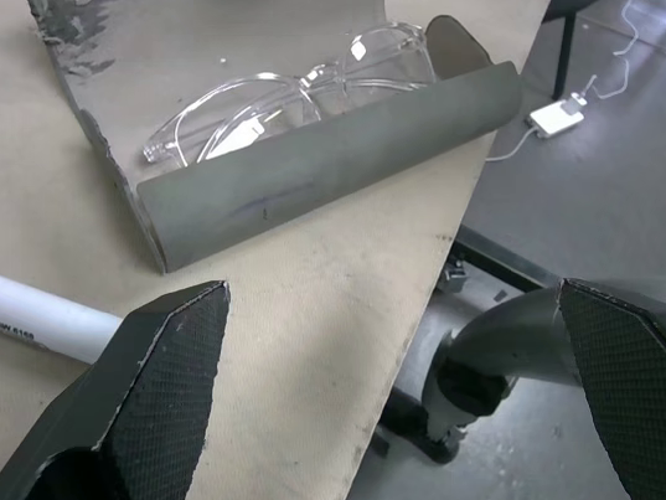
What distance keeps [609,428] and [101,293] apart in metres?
0.131

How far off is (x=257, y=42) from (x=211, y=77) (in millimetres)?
30

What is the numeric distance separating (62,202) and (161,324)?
107mm

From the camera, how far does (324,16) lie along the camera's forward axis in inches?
9.00

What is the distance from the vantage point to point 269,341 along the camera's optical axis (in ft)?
0.473

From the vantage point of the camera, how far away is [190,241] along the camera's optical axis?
14.1 cm

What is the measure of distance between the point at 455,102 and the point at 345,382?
110 mm

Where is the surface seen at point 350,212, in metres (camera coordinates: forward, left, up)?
(0.175, -0.006, 0.013)

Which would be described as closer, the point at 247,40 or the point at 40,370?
the point at 40,370

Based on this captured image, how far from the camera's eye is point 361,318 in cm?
15.3

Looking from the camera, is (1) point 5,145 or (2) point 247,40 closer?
(1) point 5,145

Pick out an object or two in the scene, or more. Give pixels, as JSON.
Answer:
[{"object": "clear glasses", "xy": [284, 91]}]

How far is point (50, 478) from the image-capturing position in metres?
0.054

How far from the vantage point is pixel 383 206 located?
0.180 m

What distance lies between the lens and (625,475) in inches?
3.02

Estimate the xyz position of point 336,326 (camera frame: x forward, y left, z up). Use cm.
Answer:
(15.0, -0.1, -2.3)

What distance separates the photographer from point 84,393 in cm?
6.2

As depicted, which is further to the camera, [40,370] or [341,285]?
[341,285]
